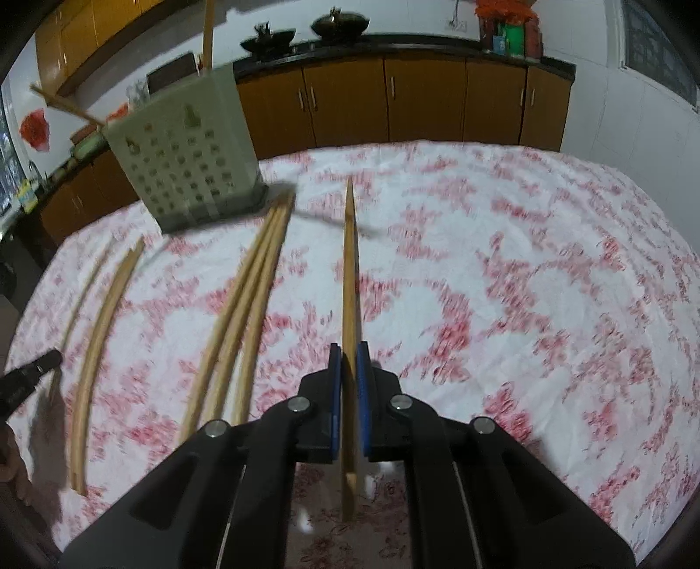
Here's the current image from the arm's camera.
Give the 3D distance separating the surface at (173,255) and the surface at (148,155). [inches]
4.0 in

Is the surface at (483,397) more distant from the camera than 9 in? Write 1 for yes and 0 for no.
0

What's the camera depth reading for the surface at (312,403)? [inches]
3.1 in

